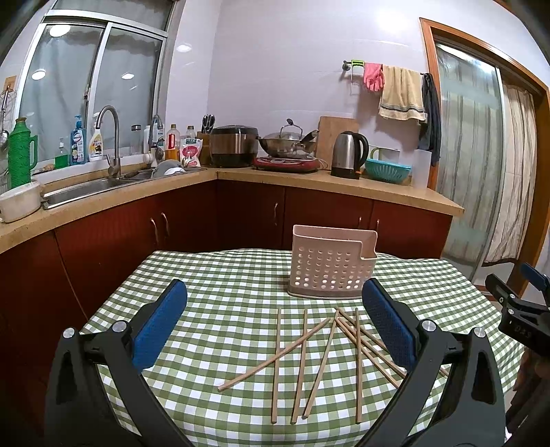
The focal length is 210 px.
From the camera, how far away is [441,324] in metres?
0.320

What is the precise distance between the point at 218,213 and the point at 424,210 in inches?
37.91

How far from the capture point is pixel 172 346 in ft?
0.923

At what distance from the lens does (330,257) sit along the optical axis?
0.407 m

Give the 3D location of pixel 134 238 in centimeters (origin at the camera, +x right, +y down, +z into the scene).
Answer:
(-48.1, 5.6, 60.8)

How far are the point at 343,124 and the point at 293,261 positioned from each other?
110.4 cm

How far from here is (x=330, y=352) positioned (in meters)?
0.300

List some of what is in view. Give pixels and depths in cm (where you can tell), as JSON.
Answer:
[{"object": "green checked tablecloth", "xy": [223, 275], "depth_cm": 51.0}, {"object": "pink perforated utensil holder", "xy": [332, 263], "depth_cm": 40.9}, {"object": "L-shaped kitchen counter", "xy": [309, 179], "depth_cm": 84.6}, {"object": "sink", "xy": [93, 189]}, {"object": "kettle", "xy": [349, 155], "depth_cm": 94.0}]

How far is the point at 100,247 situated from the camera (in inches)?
18.88

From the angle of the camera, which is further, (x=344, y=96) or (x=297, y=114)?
(x=297, y=114)

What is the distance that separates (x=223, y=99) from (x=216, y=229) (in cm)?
109.6

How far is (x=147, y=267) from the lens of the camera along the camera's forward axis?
498 mm

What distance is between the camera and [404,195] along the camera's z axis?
2.275 feet

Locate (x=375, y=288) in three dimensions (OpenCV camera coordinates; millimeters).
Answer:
(52, 35, 98)

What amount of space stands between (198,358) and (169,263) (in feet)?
1.079

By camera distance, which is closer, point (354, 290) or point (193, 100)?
point (354, 290)

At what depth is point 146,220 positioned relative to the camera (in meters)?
0.650
